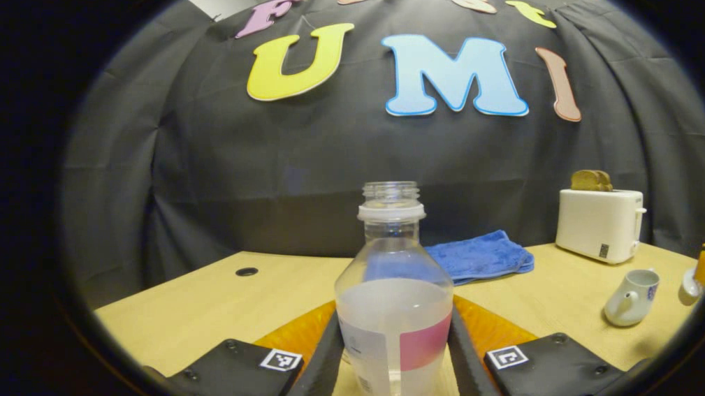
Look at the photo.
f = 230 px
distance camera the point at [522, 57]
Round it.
0.40 meters
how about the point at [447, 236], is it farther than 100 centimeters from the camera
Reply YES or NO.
NO
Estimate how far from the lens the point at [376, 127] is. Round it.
0.50 meters
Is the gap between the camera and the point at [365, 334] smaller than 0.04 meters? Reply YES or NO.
NO
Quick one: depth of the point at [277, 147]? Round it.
0.56 meters
